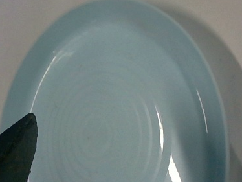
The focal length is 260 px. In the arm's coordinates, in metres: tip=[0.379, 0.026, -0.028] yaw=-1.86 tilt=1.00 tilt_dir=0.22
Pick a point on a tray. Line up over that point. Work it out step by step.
Tray: pixel (109, 110)
Going straight down, the gripper lands at: (195, 129)
Error right in the picture: about -0.061 m
Error up in the picture: about 0.014 m
Picture right, in the arm's axes = (cos(yaw), sin(yaw)) = (cos(-1.86), sin(-1.86)) = (-0.285, -0.958)
Picture up, in the arm's axes = (-sin(yaw), cos(yaw)) = (0.958, -0.285)
Move = error right * picture right + error up * picture up = -0.061 * (-0.285, -0.958) + 0.014 * (0.958, -0.285) = (0.031, 0.054) m
New position = tip + move = (0.379, 0.026) + (0.031, 0.054) = (0.410, 0.080) m
Distance to move = sqrt(0.031^2 + 0.054^2) = 0.062 m
Already lined up (within 0.02 m)? 0.062 >= 0.02, so no
